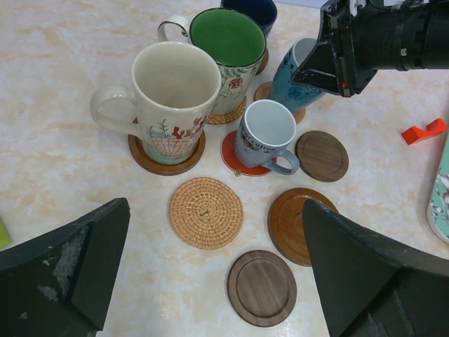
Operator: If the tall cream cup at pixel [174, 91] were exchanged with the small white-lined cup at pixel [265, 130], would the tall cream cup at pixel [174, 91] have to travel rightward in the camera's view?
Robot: Yes
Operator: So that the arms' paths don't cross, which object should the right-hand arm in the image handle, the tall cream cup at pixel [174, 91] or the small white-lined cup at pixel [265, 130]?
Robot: The small white-lined cup
